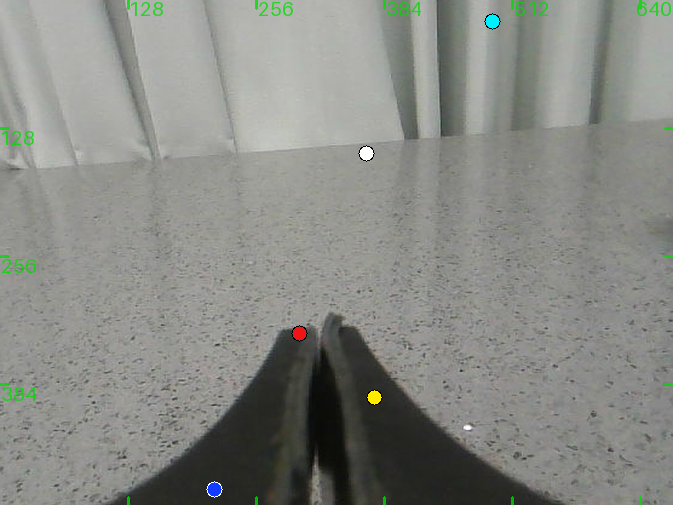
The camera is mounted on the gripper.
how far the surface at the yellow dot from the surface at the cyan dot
65.0 cm
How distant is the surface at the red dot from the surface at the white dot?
53.8 cm
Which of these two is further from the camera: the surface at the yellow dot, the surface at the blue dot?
The surface at the yellow dot
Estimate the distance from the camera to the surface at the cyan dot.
65.5 cm
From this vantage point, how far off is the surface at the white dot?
63.9 cm
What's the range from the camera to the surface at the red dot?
11.7 cm
